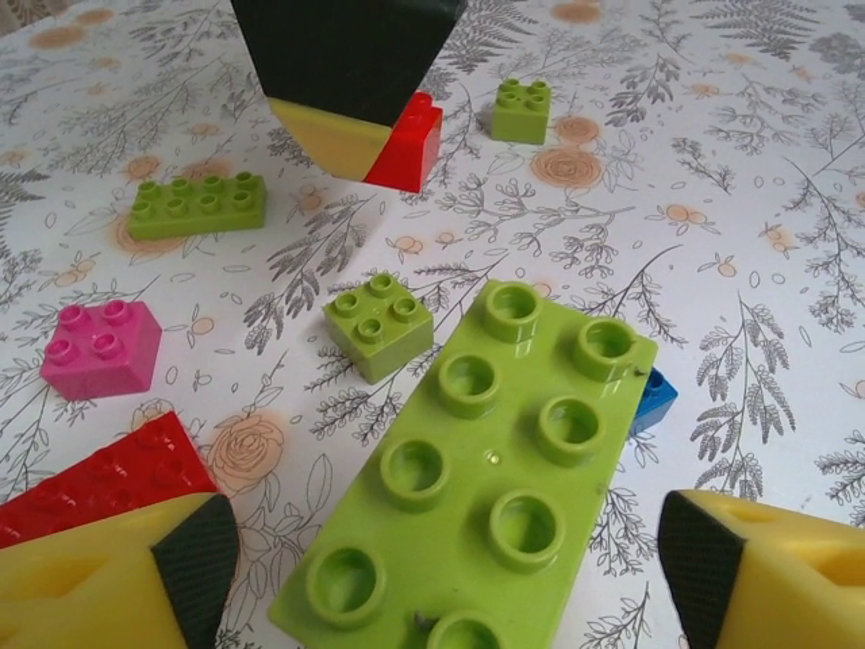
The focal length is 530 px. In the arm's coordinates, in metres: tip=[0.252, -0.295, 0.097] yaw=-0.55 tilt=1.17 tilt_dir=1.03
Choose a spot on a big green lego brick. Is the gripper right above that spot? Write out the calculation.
Big green lego brick: pixel (487, 460)
Going straight down, the gripper lands at: (447, 518)
Offset right in the image ≈ 0.008 m
Offset up in the image ≈ 0.012 m
Image right, in the arm's axes = (cos(yaw), sin(yaw)) = (cos(-0.55), sin(-0.55)) = (0.853, -0.523)
Image up, in the arm's axes = (-sin(yaw), cos(yaw)) = (0.523, 0.853)
Move = offset right × image right + offset up × image up = 0.008 × (0.853, -0.523) + 0.012 × (0.523, 0.853) = (0.013, 0.006) m
Goal = tip + move = (0.252, -0.295) + (0.013, 0.006) = (0.265, -0.289) m
Distance to move = √(0.013² + 0.006²) = 0.014 m
Lined up (within 0.02 m)? 0.014 < 0.02, so yes
